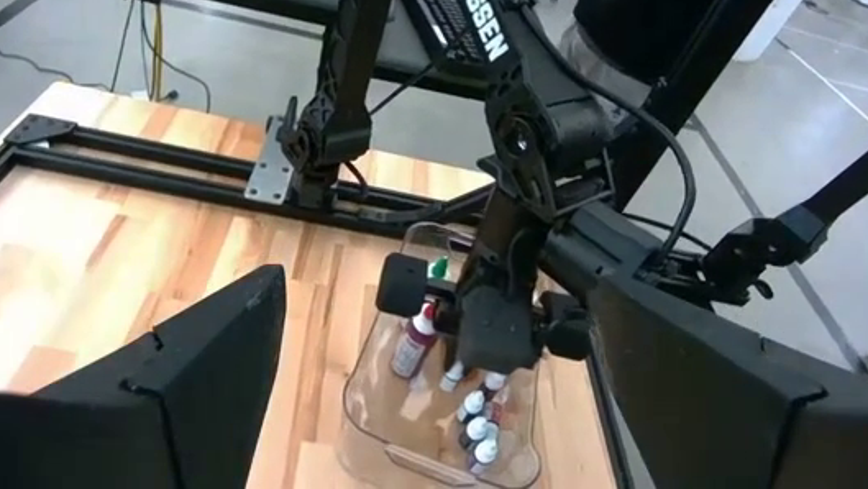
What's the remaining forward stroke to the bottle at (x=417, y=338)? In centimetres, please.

35.1 cm ahead.

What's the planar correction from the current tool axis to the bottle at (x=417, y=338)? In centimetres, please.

Shift 1.1 cm right and 25.5 cm down.

